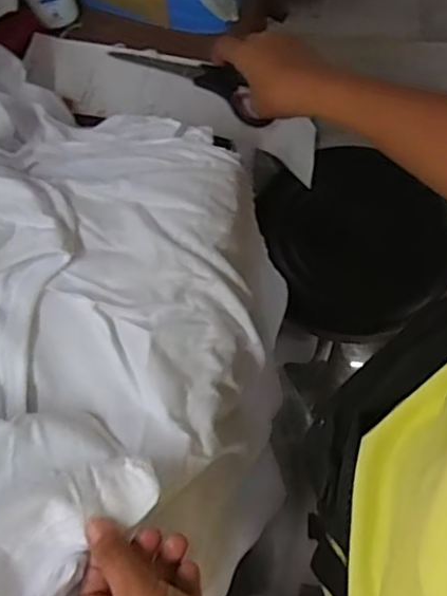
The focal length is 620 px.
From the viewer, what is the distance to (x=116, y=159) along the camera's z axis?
0.489m

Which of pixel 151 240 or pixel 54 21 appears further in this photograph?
pixel 54 21

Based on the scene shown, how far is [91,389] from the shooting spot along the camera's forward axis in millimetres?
437

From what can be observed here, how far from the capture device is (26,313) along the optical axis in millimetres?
437

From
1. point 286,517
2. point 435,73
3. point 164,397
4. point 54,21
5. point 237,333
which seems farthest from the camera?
point 435,73

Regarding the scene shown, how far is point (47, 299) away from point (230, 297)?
13.3cm

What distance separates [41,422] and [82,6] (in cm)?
44.5

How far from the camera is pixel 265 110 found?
52.6 cm

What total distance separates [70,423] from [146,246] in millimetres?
134

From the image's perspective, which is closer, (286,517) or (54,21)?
(54,21)

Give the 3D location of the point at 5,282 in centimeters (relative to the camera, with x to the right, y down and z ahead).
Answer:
(-14.9, -1.0, 44.2)

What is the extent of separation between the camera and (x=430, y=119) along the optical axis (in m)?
0.436

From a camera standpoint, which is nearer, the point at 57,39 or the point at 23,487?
the point at 23,487

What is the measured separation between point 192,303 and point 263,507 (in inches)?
11.33

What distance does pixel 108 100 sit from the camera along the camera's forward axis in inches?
24.33

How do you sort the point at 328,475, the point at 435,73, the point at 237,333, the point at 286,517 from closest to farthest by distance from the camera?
the point at 328,475 → the point at 237,333 → the point at 286,517 → the point at 435,73

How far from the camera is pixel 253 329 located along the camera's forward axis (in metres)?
0.487

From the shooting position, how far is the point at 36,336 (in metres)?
0.442

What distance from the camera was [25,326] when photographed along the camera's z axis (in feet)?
1.425

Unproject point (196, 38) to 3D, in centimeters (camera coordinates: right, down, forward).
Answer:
(-2.6, -26.0, 63.2)

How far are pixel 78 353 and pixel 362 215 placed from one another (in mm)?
625

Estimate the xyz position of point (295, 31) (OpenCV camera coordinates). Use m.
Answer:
(0.190, -0.696, 1.624)

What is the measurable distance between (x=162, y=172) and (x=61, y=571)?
0.283 m
